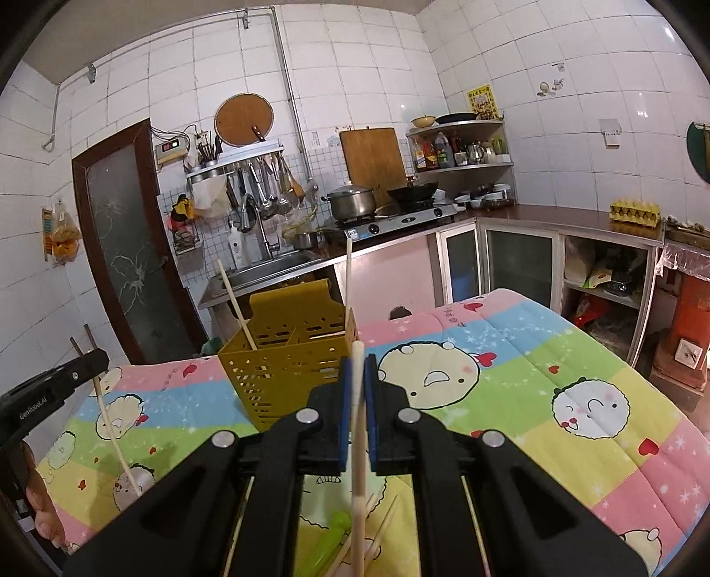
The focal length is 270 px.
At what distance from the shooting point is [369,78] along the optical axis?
61.76 inches

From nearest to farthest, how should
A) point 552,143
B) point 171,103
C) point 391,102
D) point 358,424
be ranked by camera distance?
point 358,424 < point 171,103 < point 552,143 < point 391,102

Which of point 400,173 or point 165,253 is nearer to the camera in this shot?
point 165,253

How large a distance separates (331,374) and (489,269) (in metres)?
1.519

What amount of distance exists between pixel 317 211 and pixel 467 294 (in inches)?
41.89

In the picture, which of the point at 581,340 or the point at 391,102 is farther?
the point at 391,102

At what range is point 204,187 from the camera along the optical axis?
4.012ft

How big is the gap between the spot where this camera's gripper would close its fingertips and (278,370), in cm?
17.3

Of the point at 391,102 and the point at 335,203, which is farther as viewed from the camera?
the point at 391,102

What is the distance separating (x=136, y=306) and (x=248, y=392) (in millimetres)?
1664

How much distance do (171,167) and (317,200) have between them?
3.145ft

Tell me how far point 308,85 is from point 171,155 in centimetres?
98.2

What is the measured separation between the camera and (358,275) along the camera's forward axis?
4.239 feet

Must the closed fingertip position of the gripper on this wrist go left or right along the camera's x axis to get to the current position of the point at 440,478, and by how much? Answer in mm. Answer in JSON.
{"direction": "right", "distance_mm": 18}

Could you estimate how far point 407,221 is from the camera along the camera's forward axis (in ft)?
4.509

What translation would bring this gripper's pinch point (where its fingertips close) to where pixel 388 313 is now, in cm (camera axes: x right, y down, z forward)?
(17.2, 8.0, 131.0)

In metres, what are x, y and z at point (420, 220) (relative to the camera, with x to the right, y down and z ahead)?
(0.343, -0.377, 1.400)

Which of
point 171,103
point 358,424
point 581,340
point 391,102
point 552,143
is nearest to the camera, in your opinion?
point 358,424

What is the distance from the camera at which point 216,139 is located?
4.225 ft

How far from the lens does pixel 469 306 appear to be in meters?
0.486

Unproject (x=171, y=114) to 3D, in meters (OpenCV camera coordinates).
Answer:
(-1.129, -1.089, 1.127)

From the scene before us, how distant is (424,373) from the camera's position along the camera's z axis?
13.97 inches

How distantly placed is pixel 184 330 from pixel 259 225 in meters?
0.845

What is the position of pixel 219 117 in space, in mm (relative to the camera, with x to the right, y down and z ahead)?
(-821, -1048, 1251)

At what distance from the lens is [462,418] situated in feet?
0.860

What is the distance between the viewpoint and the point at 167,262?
1.370 metres

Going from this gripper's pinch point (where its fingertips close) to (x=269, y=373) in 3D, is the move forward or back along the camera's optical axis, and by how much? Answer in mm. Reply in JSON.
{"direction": "forward", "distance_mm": 146}
